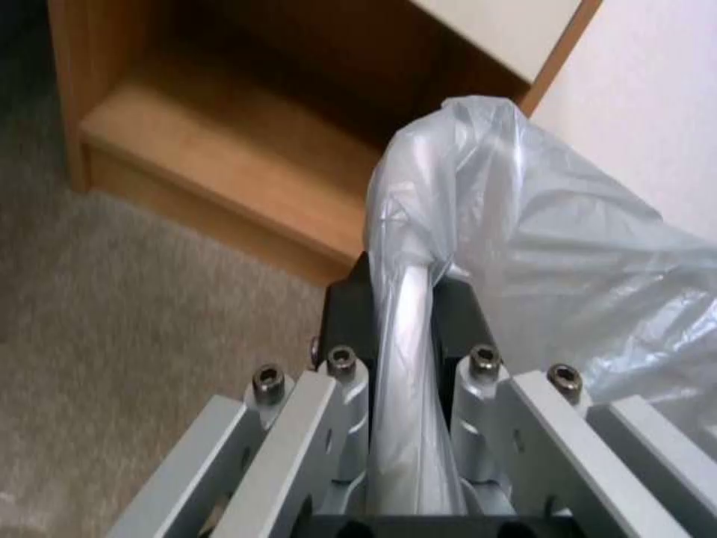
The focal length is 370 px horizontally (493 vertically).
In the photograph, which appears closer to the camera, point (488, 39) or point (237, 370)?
point (488, 39)

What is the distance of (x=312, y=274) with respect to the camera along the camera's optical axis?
0.44m

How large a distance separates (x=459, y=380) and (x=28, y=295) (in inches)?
15.62

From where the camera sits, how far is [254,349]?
15.27 inches

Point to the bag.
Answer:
(523,246)

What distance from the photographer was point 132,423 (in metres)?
0.31

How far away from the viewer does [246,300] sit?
40.8 cm

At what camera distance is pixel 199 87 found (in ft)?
1.48

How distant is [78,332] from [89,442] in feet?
0.26

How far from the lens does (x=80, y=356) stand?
1.049 ft

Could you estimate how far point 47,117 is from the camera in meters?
0.41

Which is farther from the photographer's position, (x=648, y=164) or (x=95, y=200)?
(x=648, y=164)

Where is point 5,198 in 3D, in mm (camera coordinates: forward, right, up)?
(354, -346, 52)

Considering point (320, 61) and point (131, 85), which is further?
point (320, 61)

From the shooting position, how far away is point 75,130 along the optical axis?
351mm

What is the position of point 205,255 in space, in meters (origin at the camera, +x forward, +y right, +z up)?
(0.411, -0.174, 0.012)

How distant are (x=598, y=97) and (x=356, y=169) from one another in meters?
0.44

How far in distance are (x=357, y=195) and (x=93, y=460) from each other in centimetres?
33.6
